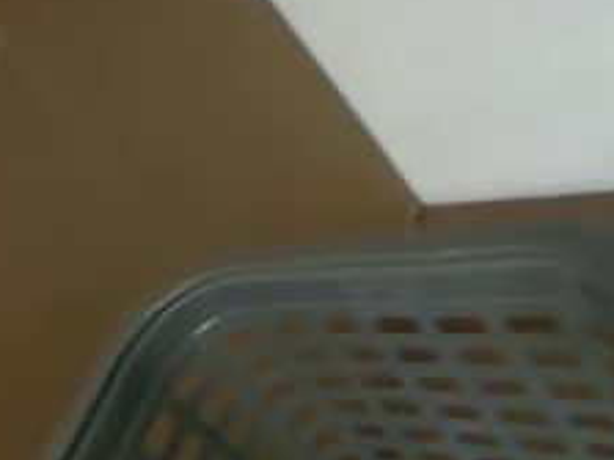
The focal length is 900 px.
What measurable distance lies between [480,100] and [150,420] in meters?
0.381

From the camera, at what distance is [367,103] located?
2.585 feet

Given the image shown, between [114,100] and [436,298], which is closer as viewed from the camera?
[436,298]

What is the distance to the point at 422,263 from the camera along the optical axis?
424 millimetres

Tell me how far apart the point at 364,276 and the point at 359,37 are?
0.336 m

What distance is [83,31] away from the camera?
589mm

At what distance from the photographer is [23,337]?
559mm

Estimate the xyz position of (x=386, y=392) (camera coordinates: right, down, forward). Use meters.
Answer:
(0.041, 0.087, 0.510)

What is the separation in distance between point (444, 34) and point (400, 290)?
0.312 metres

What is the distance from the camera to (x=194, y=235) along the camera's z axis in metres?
0.673

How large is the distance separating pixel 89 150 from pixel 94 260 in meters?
0.075

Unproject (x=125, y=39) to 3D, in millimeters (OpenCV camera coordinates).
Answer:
(-130, -135, 618)

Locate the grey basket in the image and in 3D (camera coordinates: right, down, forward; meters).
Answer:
(408, 329), at (0.048, 0.048, 0.460)

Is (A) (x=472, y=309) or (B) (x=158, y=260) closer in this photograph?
(A) (x=472, y=309)

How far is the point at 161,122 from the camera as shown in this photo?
64.7cm

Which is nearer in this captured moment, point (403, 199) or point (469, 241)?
point (469, 241)

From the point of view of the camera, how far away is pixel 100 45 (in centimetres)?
60.1

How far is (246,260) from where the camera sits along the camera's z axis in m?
0.493
